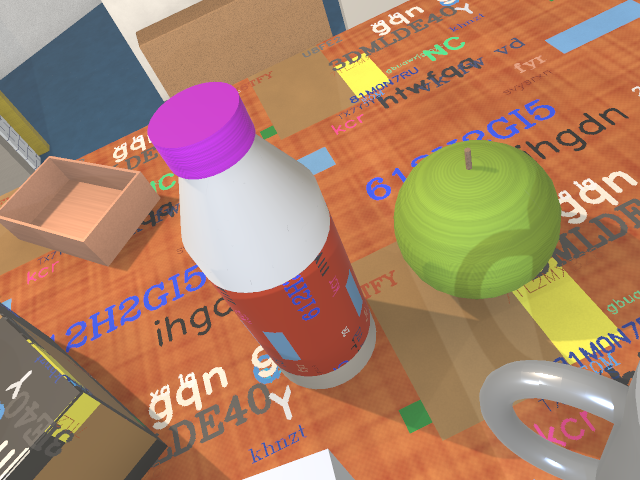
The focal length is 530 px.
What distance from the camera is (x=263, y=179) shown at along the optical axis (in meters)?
0.168

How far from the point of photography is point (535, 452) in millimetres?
179

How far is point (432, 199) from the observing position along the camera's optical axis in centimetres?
22.0

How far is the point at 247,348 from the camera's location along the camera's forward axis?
0.910 feet

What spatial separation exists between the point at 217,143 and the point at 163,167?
262 mm

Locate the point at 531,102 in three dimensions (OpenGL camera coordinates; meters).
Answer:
(0.132, 0.086, -0.330)

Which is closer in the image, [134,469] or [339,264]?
[339,264]

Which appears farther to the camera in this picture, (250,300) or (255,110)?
(255,110)

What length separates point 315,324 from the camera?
209mm

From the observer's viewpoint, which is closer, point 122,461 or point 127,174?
point 122,461

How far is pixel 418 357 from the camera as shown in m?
0.248

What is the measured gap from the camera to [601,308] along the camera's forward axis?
0.238 m

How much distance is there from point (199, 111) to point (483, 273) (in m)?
0.130

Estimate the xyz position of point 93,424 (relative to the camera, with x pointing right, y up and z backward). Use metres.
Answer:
(-0.092, -0.075, -0.215)

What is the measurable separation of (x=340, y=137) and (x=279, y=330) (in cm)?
18.8

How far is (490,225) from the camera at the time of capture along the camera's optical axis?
20.9 centimetres

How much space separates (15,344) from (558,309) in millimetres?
243

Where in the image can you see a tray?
(78, 208)
